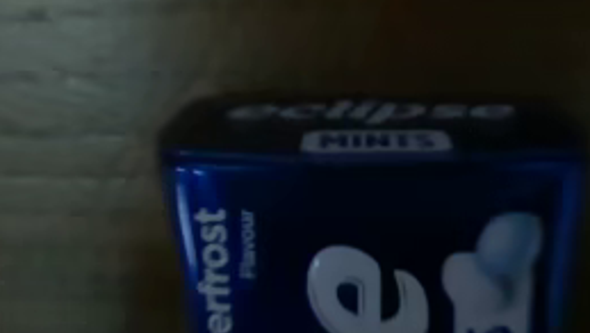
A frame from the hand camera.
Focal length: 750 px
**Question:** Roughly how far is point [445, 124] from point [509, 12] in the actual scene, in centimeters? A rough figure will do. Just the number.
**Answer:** 2

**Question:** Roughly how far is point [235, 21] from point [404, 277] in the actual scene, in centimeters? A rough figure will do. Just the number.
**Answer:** 4

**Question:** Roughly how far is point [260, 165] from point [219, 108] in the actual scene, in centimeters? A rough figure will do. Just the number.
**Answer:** 2

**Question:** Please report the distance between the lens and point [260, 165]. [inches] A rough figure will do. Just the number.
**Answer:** 3

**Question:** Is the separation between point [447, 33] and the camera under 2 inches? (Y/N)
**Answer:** N

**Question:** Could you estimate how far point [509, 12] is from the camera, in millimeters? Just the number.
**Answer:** 82

